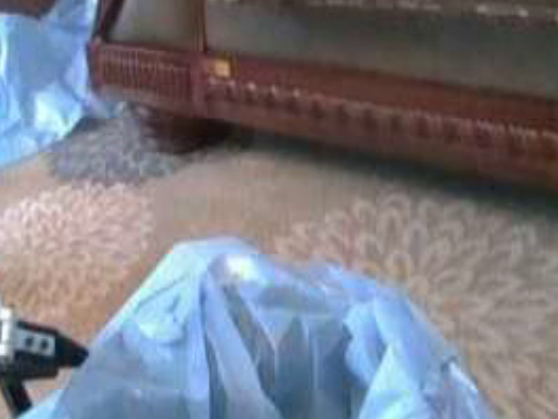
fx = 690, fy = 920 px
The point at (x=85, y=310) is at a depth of 94.6cm.
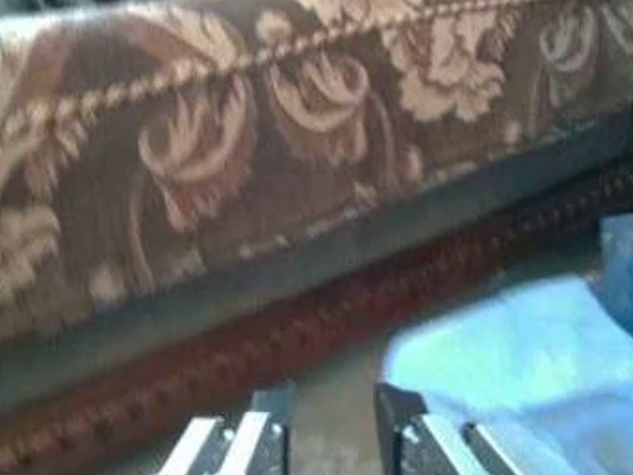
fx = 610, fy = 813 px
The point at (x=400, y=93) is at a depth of 75.6cm.
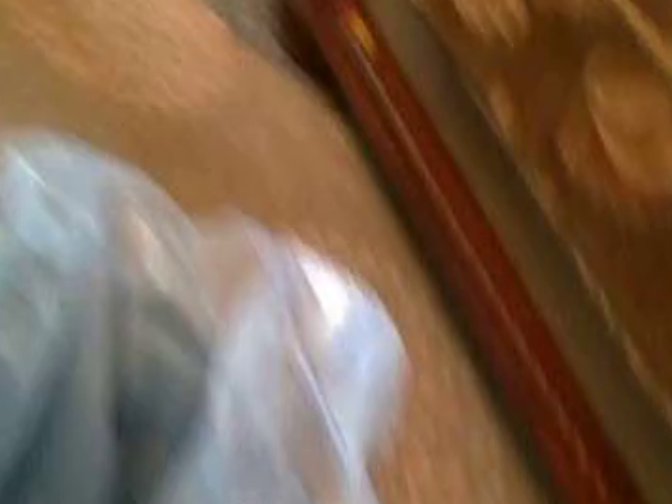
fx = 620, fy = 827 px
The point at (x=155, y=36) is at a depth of 91.6cm.
